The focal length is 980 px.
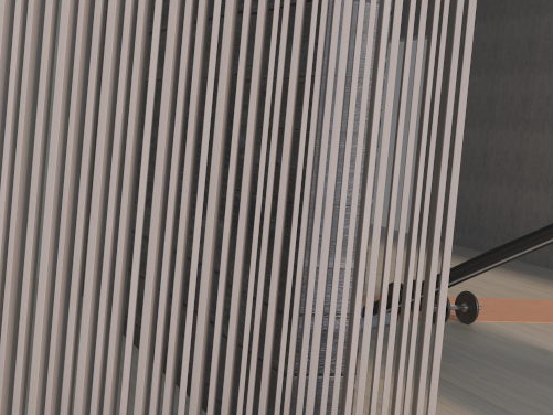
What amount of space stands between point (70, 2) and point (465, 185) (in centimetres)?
794

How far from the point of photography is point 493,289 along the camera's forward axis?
6.71 metres

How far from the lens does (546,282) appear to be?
740 cm

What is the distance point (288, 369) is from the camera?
2043 mm

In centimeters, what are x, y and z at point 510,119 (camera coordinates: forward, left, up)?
(884, -207, 78)

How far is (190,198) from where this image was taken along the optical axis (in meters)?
1.95

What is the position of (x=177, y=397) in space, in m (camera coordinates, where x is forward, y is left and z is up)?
(3.31, 0.34, -0.64)

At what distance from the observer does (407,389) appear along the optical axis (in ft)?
7.09

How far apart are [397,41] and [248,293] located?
0.61m

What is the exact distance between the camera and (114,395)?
192 cm

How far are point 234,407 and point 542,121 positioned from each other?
20.1 feet

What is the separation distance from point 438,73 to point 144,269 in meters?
2.09

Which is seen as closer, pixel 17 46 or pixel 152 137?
pixel 17 46

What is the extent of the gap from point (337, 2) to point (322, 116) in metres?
0.23

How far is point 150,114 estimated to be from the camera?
1.86 meters

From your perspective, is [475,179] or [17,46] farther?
[475,179]

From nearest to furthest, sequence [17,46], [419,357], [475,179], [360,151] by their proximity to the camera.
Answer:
[17,46]
[360,151]
[419,357]
[475,179]

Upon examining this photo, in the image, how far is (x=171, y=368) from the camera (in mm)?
1937

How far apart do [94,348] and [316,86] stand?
688 mm

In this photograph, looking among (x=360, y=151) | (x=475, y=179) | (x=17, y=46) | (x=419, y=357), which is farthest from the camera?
(x=475, y=179)

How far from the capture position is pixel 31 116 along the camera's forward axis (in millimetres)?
1807

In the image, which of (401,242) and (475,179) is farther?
(475,179)

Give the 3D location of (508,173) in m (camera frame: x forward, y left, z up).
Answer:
(8.82, -2.04, 0.30)
